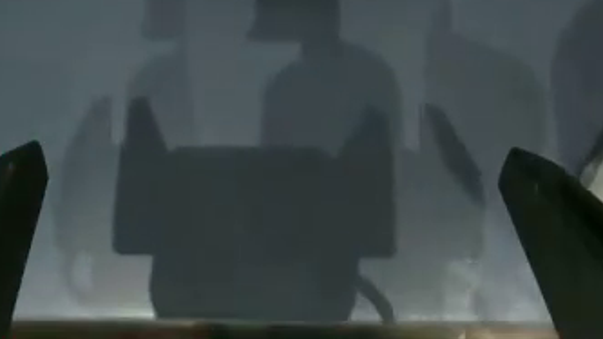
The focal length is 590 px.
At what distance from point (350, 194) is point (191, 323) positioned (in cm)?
6.4

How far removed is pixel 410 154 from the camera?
0.195 metres

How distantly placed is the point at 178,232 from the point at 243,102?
0.152ft

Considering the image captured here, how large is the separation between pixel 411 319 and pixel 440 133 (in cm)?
5.9

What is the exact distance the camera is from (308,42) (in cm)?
19.6

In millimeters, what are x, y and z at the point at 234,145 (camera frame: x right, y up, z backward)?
(-21, 8, -190)

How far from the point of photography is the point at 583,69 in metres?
0.203

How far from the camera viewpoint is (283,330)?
18.5 cm

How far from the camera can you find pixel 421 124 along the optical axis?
7.72 inches

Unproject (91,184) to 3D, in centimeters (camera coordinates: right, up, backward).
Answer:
(-6.7, -0.4, -18.4)

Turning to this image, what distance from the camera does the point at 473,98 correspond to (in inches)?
7.82

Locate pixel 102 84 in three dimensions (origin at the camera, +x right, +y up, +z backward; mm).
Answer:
(-64, 28, -189)

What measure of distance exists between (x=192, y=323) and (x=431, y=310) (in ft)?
0.244

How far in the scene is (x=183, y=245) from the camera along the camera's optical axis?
185 millimetres

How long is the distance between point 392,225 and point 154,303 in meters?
0.078

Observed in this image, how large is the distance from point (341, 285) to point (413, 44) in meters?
0.080

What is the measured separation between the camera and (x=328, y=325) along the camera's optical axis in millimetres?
186

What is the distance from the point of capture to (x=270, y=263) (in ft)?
0.612
